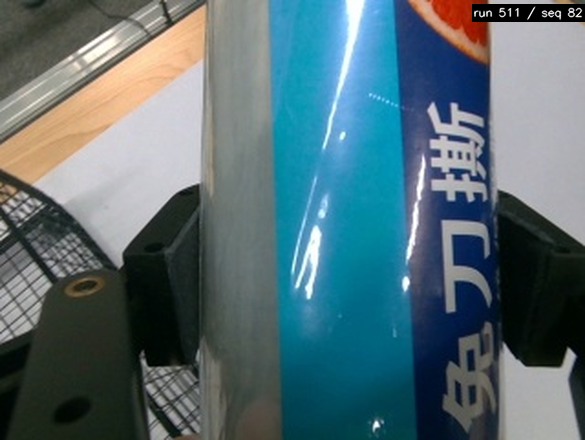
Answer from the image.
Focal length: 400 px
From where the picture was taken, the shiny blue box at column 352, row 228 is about 2.5 in away.
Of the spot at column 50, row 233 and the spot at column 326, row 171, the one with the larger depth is the spot at column 50, row 233.
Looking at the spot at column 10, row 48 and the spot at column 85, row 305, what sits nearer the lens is the spot at column 85, row 305.
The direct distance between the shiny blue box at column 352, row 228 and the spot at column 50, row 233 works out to 11.7 in.
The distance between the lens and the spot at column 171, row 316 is 3.2 in.
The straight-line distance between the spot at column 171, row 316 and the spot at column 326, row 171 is 1.7 in.
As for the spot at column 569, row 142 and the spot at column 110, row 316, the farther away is the spot at column 569, row 142.
